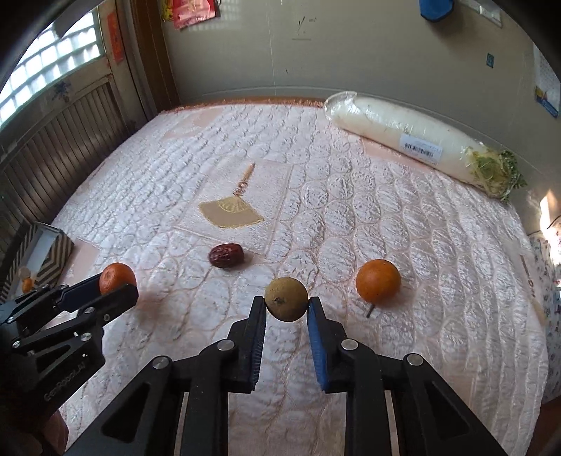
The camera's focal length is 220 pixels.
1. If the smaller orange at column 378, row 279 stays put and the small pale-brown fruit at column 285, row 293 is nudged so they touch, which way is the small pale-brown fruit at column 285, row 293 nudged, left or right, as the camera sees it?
right
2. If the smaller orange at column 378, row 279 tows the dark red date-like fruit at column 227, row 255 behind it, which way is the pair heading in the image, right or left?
right
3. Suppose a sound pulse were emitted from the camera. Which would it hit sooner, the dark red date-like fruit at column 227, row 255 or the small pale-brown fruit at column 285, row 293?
the small pale-brown fruit
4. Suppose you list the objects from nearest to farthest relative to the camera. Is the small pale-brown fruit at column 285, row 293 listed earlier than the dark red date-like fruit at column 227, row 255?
yes
